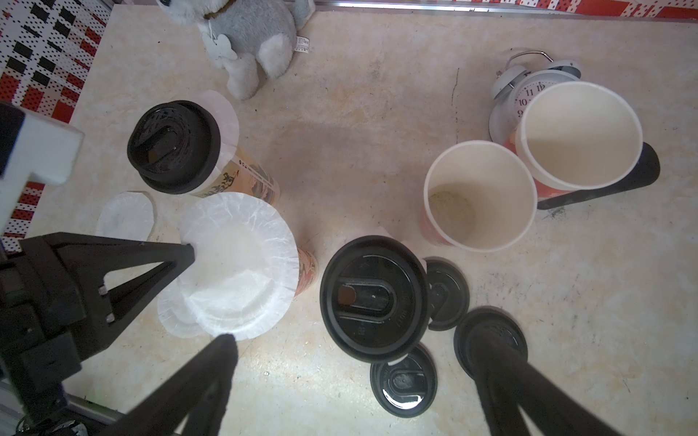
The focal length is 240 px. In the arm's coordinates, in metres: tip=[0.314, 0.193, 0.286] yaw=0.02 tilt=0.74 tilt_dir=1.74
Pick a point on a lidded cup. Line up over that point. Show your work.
Lidded cup: pixel (373, 298)
Where the gripper would land: (369, 321)
Gap right in the image ≈ 0.003 m
Gap up in the image ≈ 0.015 m
Image right, in the arm's axes = (cos(yaw), sin(yaw)) = (cos(0.02), sin(0.02)) = (1.000, 0.020)
Image up, in the arm's axes = (-sin(yaw), cos(yaw)) = (-0.020, 1.000)
Move = gap right × image right + gap up × image up = 0.003 × (1.000, 0.020) + 0.015 × (-0.020, 1.000) = (0.003, 0.015) m
New position = tip + move = (0.314, 0.193) + (0.003, 0.015) = (0.317, 0.208) m
Length of the move = √(0.003² + 0.015²) = 0.015 m
Lined up already (within 0.02 m)? 0.015 < 0.02, so yes
